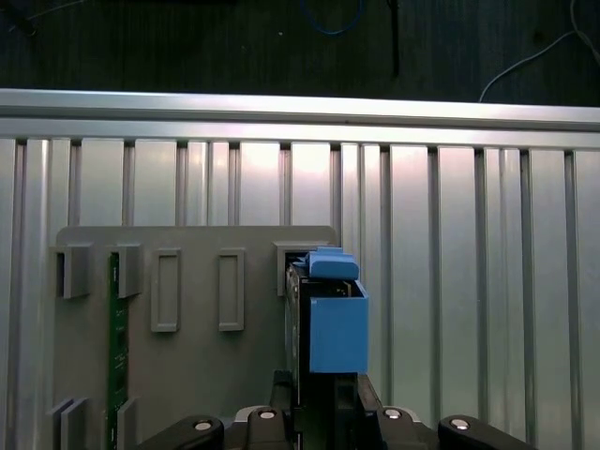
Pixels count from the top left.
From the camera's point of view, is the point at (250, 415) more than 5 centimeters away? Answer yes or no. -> yes
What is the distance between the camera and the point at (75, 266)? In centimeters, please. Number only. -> 24.7
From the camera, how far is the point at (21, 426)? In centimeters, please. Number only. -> 26.4
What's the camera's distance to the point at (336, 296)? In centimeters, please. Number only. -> 12.6
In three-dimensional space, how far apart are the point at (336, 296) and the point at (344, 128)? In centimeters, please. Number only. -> 19.7
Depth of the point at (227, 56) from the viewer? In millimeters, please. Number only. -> 1122
